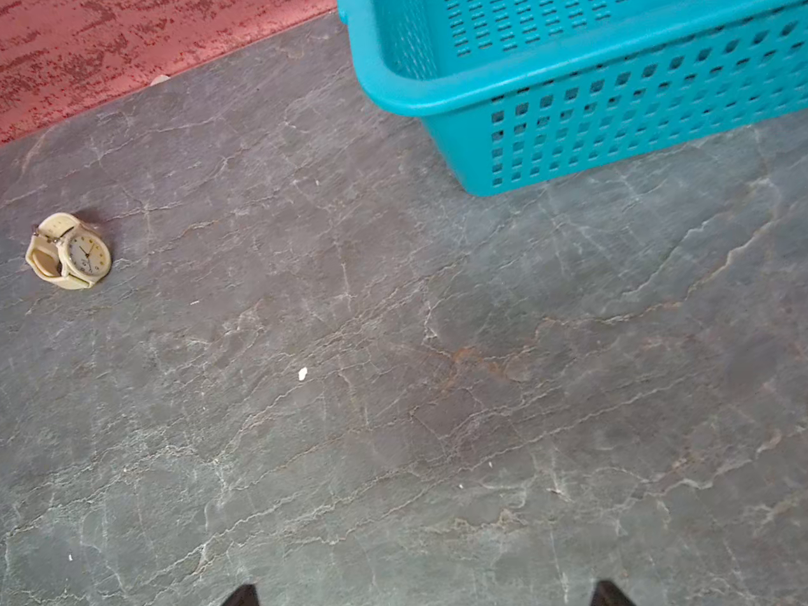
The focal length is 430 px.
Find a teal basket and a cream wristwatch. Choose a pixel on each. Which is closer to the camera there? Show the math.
Teal basket: pixel (581, 60), depth ≈ 14.9 cm
Cream wristwatch: pixel (67, 252), depth ≈ 28.7 cm
Compare the depths: 14.9 < 28.7
Closer: teal basket
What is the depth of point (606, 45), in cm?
14.8
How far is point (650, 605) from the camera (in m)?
0.188
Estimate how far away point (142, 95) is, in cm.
36.5
